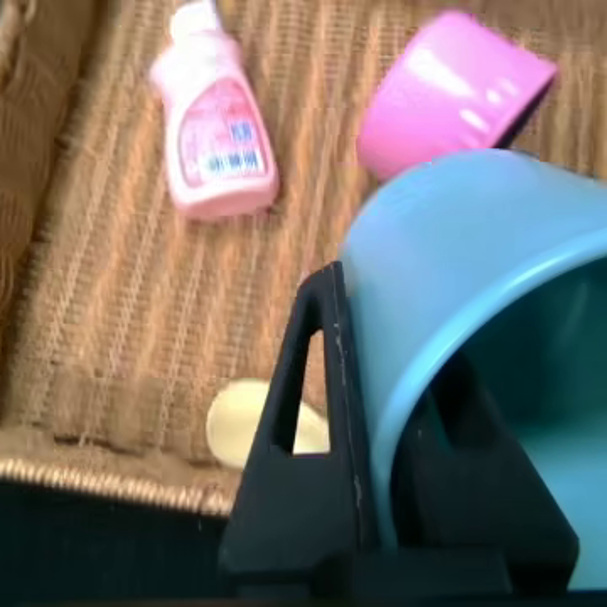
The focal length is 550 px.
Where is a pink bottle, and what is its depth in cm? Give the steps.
Pixel: (213, 117)
Opposite edges: (165, 118), (256, 100)
Span in pixels = √((256 - 165)² + (118 - 100)²) = 93 px
Actual span ≈ 4.7 cm
Depth = focal length × actual span / span in pixels = 550 × 4.7 / 93 = 27.8 cm
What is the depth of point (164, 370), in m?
0.273
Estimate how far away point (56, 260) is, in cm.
28.2
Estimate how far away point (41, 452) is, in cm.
22.5
